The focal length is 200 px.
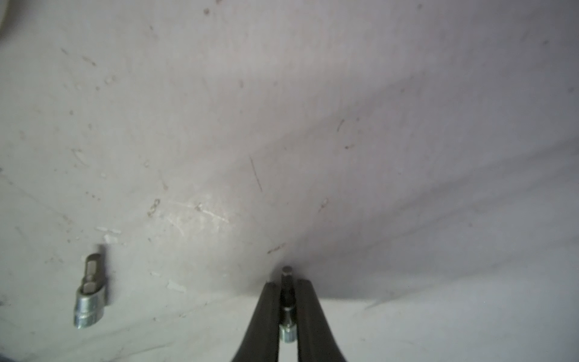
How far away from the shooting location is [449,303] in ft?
0.324

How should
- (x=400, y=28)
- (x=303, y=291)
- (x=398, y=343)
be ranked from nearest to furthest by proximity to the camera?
(x=400, y=28) < (x=303, y=291) < (x=398, y=343)

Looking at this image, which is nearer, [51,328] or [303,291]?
[303,291]

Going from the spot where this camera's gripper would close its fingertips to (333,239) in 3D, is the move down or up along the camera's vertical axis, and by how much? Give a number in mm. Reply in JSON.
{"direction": "up", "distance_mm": 25}

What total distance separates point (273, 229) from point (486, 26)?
0.099m

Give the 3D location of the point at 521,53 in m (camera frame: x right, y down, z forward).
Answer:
(0.078, -0.038, 0.067)

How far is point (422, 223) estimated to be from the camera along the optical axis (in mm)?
86

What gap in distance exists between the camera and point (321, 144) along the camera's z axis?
7.7cm

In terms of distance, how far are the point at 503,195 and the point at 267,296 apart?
10.2cm

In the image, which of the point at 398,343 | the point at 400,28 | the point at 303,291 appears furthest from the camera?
the point at 398,343

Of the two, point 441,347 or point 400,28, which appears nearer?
point 400,28

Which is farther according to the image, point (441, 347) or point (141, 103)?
point (441, 347)

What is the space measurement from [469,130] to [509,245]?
5.4cm

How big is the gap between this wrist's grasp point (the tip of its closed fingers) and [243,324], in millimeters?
33

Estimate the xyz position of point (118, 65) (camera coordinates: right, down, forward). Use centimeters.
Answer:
(-5.8, -3.6, 7.0)

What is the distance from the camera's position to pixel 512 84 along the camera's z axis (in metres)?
0.070

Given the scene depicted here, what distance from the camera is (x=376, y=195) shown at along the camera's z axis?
0.083 meters

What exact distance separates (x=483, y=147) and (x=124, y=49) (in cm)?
13.3

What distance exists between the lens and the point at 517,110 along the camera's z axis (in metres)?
0.072

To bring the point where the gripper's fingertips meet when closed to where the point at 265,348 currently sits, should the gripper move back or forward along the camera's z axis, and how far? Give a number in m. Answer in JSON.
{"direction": "back", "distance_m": 0.036}

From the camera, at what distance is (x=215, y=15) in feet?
0.215

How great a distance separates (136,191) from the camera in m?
0.085

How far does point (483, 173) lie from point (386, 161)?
0.038 metres

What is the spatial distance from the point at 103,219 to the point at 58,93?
48mm

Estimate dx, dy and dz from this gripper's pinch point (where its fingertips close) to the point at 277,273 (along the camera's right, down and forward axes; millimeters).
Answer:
(-5, -8, 1)

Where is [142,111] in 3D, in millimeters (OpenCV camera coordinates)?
(-53, -22, 75)

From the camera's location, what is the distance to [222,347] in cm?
11.2
